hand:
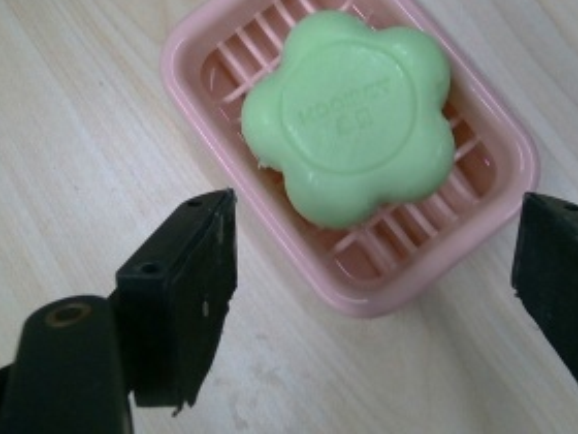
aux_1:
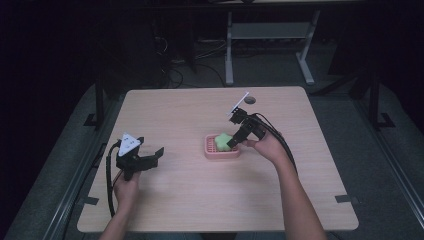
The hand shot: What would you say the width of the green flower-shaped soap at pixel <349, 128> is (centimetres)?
Maybe 5.7 centimeters.
